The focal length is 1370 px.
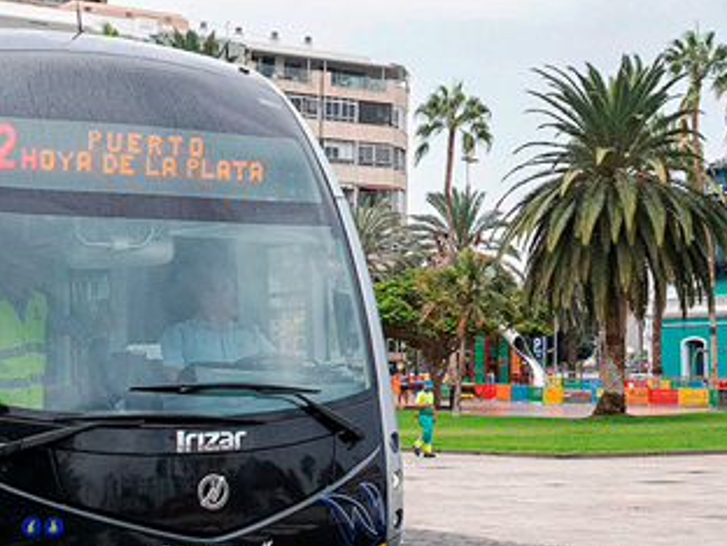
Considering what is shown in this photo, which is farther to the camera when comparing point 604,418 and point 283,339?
point 604,418

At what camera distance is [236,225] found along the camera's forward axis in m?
6.24

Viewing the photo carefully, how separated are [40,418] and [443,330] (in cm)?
4793

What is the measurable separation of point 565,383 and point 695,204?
1302 inches

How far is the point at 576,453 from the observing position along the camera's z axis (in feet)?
84.2

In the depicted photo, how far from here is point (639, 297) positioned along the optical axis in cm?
4338

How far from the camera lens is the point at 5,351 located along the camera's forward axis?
18.0 ft

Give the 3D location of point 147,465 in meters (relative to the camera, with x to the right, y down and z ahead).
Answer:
(-0.87, 0.77, 5.51)

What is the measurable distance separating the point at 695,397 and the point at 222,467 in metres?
53.0

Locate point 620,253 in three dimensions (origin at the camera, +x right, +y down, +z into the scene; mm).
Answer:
(8021, -616, 42595)

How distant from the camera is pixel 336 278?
6411 millimetres

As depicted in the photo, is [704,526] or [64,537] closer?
[64,537]

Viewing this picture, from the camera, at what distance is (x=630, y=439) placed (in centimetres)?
3026

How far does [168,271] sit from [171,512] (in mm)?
1061

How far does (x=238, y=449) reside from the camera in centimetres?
571

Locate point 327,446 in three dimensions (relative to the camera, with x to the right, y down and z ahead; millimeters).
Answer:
(-158, 759, 5990)

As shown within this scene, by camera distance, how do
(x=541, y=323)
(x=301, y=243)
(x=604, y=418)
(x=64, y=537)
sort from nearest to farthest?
1. (x=64, y=537)
2. (x=301, y=243)
3. (x=604, y=418)
4. (x=541, y=323)

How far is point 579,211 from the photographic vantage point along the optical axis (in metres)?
43.0

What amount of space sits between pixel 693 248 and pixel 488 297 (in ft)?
34.0

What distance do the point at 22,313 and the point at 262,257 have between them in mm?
1163

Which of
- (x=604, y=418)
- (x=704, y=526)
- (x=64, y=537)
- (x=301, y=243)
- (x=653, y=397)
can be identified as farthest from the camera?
(x=653, y=397)

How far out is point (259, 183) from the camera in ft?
21.0

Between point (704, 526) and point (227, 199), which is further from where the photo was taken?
point (704, 526)
